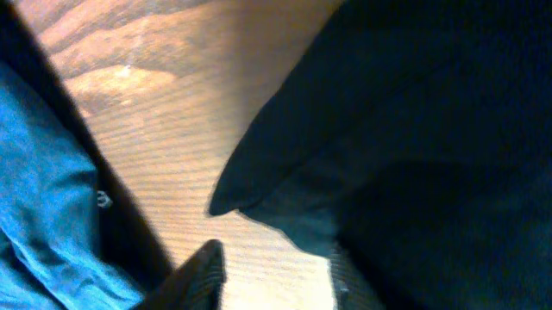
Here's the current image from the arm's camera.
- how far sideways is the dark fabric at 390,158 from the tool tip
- 1.2 in to the right
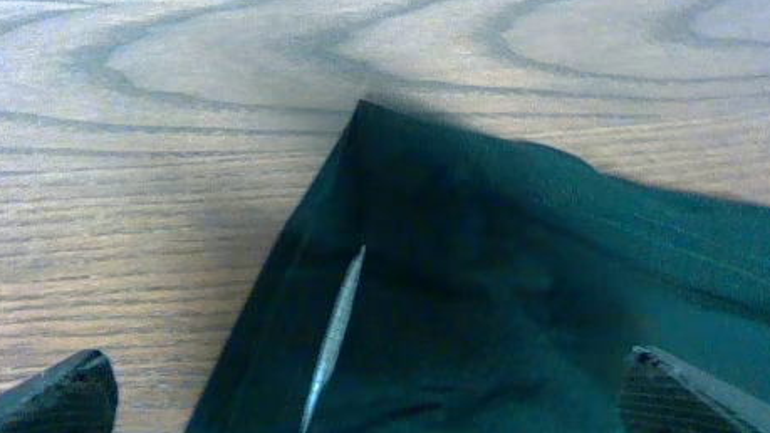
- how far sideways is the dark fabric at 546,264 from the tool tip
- 3.0 in to the right
